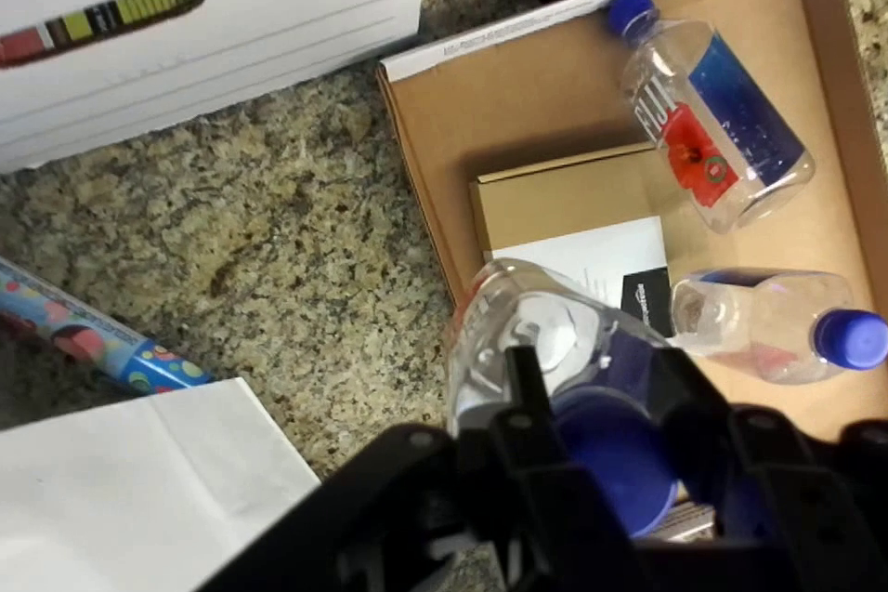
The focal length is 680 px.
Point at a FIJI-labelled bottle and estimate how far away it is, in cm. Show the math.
Location: (769, 322)
Opposite edges: (778, 382), (784, 271)
Size in pixels = sqrt((784 - 778)^2 + (382 - 271)^2) = 111 px
Real size: about 6.4 cm
Distance = focal length * real size / size in pixels = 680 * 6.4 / 111 = 39.2 cm
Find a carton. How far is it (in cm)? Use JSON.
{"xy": [501, 105], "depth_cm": 49.6}
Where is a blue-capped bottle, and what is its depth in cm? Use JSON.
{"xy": [740, 161], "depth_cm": 41.1}
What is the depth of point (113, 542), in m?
0.254
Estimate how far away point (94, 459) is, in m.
0.274
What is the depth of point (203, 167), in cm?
48.7
